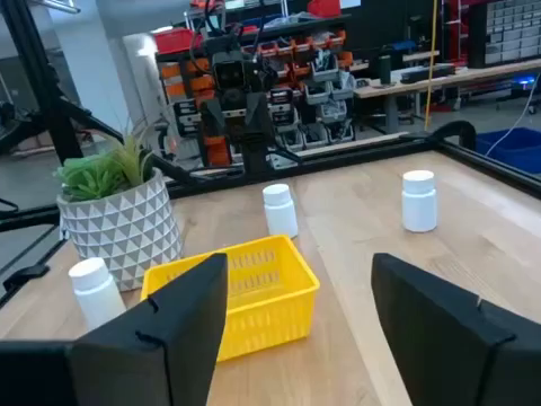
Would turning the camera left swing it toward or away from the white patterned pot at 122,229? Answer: Toward.
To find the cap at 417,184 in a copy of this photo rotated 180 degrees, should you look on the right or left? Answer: Left.
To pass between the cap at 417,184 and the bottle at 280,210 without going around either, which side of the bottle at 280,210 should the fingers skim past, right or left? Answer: Right.
